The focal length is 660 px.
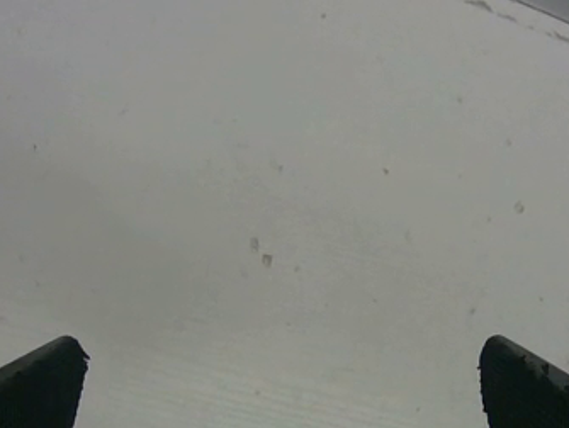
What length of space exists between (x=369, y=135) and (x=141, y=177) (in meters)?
0.144

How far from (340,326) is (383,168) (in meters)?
0.105

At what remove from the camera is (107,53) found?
15.21 inches

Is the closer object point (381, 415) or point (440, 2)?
point (381, 415)

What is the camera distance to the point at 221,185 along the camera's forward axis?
1.251 feet

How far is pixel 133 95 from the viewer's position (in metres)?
0.383

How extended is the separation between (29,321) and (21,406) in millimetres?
222

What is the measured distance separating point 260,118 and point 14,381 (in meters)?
0.297

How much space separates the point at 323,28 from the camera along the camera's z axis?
0.434m

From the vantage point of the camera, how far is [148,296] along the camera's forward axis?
0.350 m

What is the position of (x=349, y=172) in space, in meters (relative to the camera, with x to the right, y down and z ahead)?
(0.040, -0.025, 0.408)

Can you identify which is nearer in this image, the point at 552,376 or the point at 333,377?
the point at 552,376

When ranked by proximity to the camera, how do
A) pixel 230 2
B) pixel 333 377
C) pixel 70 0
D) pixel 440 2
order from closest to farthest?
1. pixel 333 377
2. pixel 70 0
3. pixel 230 2
4. pixel 440 2

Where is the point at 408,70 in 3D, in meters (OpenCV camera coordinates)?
(0.082, -0.094, 0.444)

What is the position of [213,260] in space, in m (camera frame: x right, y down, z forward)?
(-0.039, 0.026, 0.366)

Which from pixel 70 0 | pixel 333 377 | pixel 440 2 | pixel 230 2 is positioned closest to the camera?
pixel 333 377

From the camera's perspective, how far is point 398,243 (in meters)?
0.403

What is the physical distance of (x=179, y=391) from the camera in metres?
0.339

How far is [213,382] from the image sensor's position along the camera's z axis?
0.345 m

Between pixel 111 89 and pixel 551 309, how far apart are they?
0.303m

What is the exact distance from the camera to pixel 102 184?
0.362 m

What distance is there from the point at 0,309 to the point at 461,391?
0.258 m

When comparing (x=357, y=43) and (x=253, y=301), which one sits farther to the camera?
(x=357, y=43)
